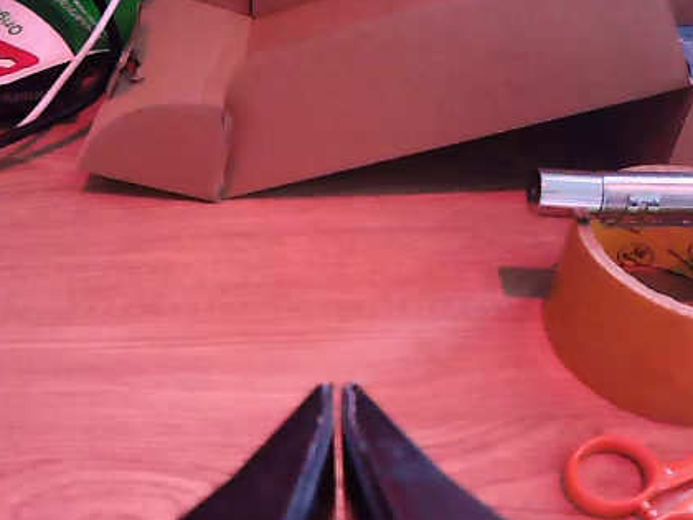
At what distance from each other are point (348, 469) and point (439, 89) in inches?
8.85

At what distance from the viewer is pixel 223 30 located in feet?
1.358

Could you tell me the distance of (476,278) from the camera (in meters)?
0.287

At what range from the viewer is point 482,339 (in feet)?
0.870

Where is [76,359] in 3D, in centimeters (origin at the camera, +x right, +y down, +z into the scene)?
(-9.8, 3.6, 26.8)

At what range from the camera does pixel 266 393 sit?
25.3 cm

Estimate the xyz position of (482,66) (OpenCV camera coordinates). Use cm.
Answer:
(5.4, -7.8, 30.1)

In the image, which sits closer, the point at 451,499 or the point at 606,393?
the point at 451,499

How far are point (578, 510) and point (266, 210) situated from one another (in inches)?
6.84

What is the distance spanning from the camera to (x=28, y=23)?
16.57 inches

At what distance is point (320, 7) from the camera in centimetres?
46.3

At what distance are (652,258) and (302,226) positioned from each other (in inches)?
5.34

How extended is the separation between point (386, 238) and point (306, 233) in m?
0.034

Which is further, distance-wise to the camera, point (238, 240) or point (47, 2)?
point (47, 2)

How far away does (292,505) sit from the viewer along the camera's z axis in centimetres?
8.9

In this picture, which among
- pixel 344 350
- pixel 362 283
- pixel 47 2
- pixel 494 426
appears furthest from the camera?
pixel 47 2

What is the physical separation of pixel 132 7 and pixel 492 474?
1.132 feet

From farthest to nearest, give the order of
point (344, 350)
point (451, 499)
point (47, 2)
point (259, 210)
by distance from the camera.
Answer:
point (47, 2) → point (259, 210) → point (344, 350) → point (451, 499)

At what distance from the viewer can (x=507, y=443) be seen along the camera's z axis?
235 millimetres

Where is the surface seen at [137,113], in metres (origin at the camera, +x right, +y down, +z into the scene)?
(-0.093, -0.066, 0.330)

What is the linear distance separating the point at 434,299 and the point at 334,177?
89 millimetres

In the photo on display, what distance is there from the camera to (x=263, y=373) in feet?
0.849

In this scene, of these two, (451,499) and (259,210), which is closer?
(451,499)
